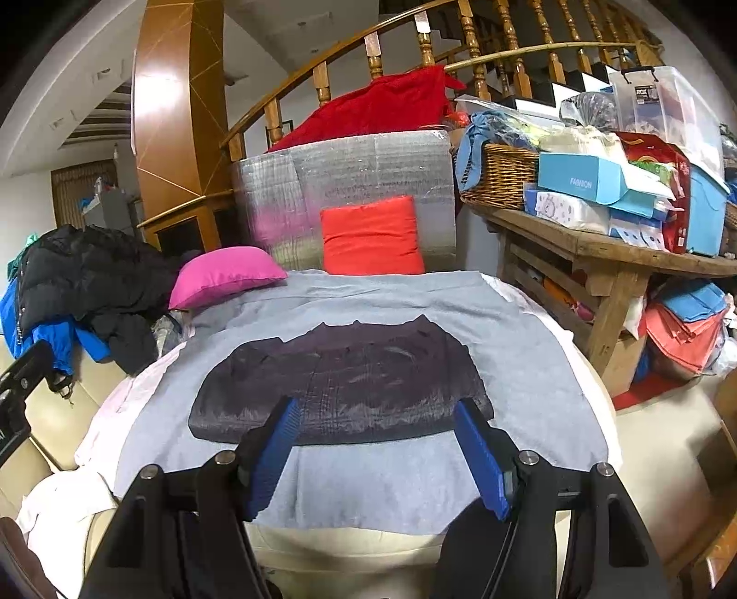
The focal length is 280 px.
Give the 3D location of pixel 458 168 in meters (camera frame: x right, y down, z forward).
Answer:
(0.262, -0.486, 0.761)

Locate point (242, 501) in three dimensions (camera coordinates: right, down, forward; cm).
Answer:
(-3.8, 5.1, 6.4)

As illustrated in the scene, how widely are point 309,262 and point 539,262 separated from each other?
1.034 meters

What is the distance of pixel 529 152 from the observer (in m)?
0.634

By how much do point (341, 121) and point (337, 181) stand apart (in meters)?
0.280

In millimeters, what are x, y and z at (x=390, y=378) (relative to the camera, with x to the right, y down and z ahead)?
(27, 88, 457)

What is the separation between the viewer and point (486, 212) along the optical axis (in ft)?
3.036

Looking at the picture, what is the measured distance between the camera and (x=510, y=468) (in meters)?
0.071

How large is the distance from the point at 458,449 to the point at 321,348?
1.207 feet

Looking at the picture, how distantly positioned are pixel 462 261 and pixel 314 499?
4.016ft

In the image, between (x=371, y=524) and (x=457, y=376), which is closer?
(x=371, y=524)

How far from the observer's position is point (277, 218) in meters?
1.199

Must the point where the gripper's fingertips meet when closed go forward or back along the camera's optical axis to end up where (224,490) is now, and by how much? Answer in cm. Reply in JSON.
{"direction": "back", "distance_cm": 6.8}

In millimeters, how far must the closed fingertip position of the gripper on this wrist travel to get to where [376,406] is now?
294

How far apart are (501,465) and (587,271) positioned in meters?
0.679

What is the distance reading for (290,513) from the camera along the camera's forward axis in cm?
33.4

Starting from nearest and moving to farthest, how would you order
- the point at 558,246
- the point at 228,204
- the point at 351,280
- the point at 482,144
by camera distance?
the point at 558,246 → the point at 482,144 → the point at 351,280 → the point at 228,204

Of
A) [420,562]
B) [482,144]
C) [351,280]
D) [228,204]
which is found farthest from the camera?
[228,204]

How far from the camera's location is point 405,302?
2.555 ft

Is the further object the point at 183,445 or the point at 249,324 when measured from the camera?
the point at 249,324

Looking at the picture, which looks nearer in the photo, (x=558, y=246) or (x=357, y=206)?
(x=558, y=246)

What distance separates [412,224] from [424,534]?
1085mm

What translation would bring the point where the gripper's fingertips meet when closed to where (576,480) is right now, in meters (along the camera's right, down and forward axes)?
(0.065, 0.014, -0.065)

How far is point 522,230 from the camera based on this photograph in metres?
0.730

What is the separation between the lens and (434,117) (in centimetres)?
94.2

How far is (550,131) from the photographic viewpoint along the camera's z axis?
0.561 m

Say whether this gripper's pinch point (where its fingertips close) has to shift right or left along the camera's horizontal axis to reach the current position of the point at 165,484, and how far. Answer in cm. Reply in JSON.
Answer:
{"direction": "left", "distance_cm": 6.8}
